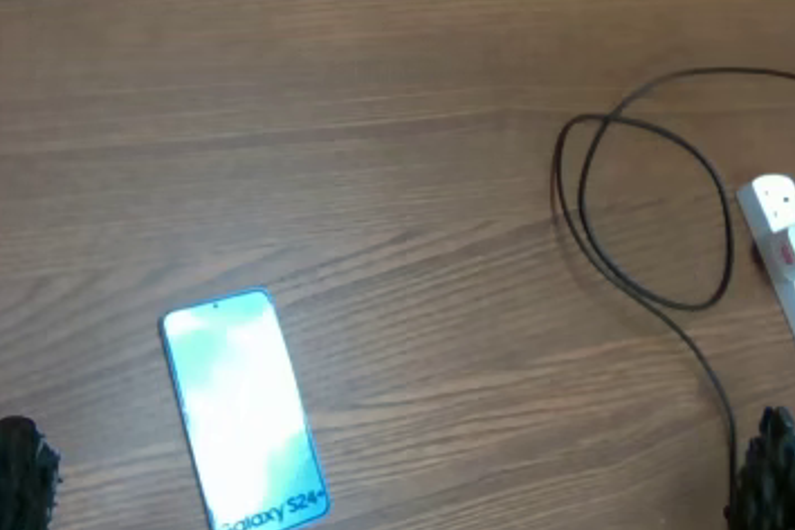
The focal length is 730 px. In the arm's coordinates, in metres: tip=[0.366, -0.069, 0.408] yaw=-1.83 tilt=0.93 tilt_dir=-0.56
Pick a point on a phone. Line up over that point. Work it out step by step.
Phone: at (243, 416)
Where the gripper would land: (154, 505)
Offset right in the picture ≈ 0.048 m
Offset up in the picture ≈ 0.055 m
Picture right, in the arm's axes = (cos(yaw), sin(yaw)) = (cos(-1.83), sin(-1.83)) = (-0.256, -0.967)
Picture up, in the arm's axes = (-sin(yaw), cos(yaw)) = (0.967, -0.256)
Move = offset right · picture right + offset up · picture up = 0.048 · (-0.256, -0.967) + 0.055 · (0.967, -0.256) = (0.041, -0.060) m
Target = tip + move = (0.366, -0.069) + (0.041, -0.060) = (0.407, -0.129) m
Length of the move = √(0.041² + (-0.060)²) = 0.073 m
Lined up to begin with (within 0.02 m)? 0.073 ≥ 0.02, so no
